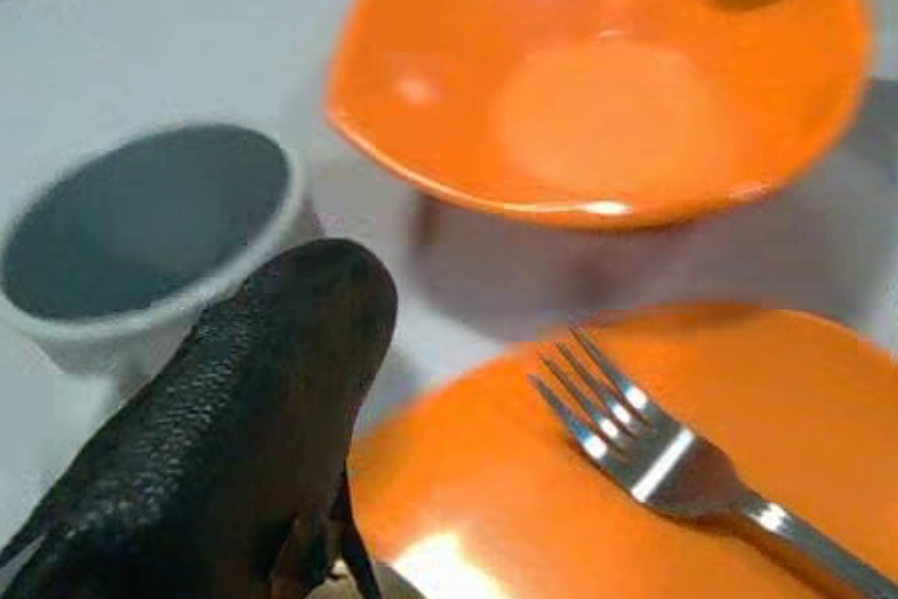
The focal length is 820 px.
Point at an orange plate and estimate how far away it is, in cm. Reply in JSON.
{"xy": [543, 67], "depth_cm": 38.5}
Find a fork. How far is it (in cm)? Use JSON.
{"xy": [655, 455], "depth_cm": 23.9}
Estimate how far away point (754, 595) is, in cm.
21.6
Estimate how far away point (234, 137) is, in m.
0.263
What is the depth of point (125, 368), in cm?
22.6
